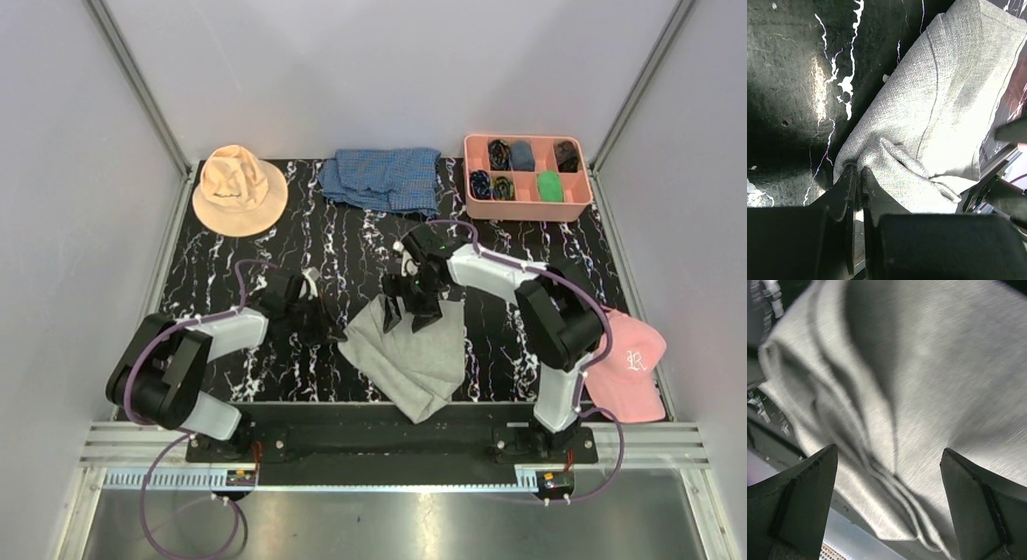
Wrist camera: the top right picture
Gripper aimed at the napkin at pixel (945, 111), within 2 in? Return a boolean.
False
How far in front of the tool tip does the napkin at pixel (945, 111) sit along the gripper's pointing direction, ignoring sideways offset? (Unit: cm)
Roughly 8.0 cm.
